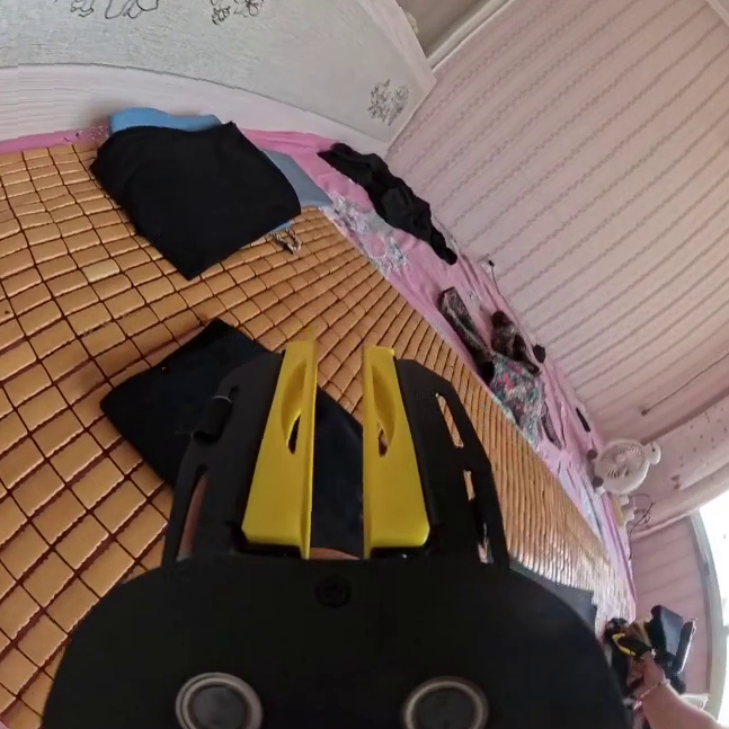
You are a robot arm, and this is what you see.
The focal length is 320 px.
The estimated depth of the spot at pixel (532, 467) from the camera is 34.5 inches.
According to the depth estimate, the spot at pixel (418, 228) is 52.9 inches from the camera.
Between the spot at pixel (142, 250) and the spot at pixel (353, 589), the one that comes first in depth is the spot at pixel (353, 589).
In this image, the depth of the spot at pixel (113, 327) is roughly 11.4 inches.
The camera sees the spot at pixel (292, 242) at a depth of 24.4 inches.
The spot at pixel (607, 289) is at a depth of 71.9 inches.
